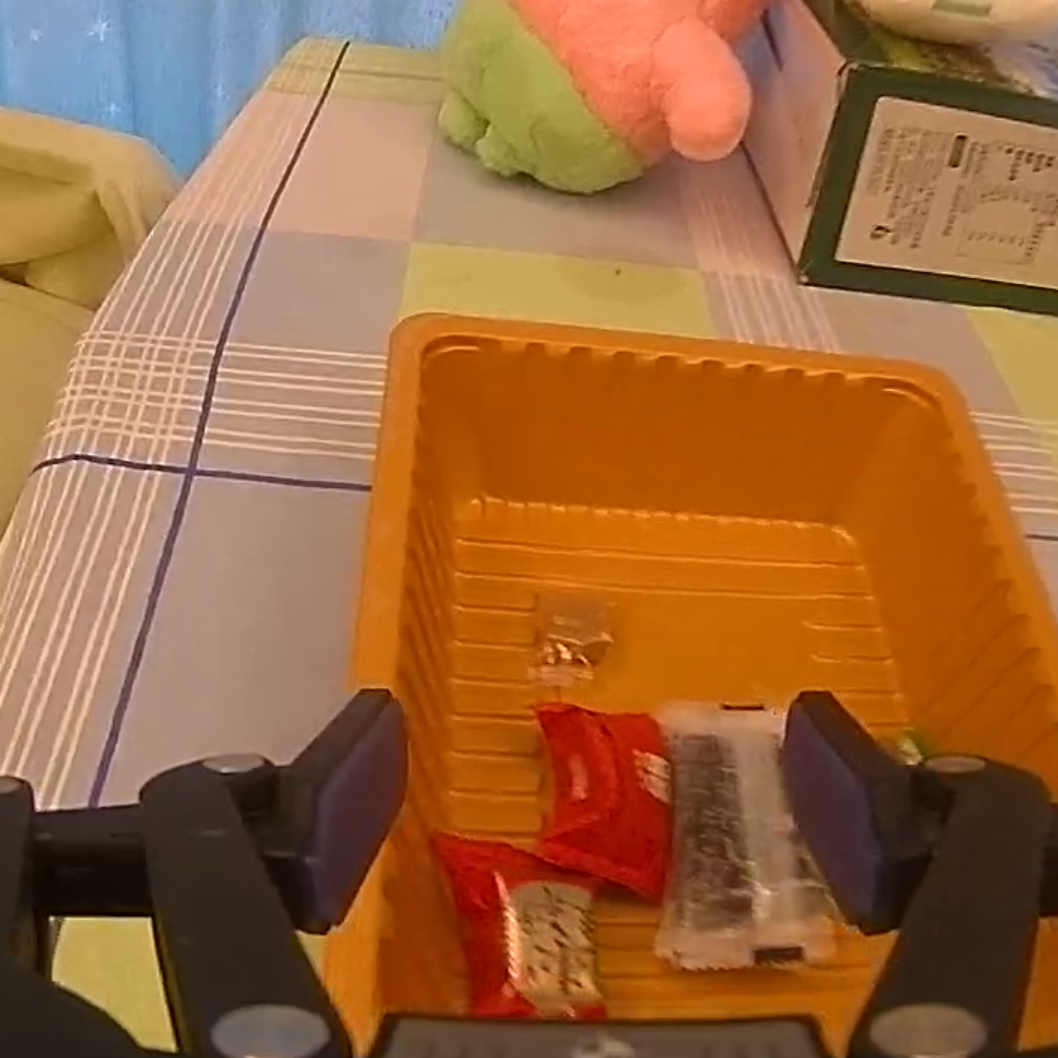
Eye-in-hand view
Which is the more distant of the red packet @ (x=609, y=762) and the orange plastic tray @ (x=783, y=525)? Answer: the orange plastic tray
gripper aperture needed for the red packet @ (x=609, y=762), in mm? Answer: Roughly 34mm.
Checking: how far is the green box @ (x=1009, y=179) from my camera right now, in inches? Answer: Its depth is about 21.5in.
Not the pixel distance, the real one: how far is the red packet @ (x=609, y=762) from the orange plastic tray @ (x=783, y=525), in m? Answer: Just about 0.156m.
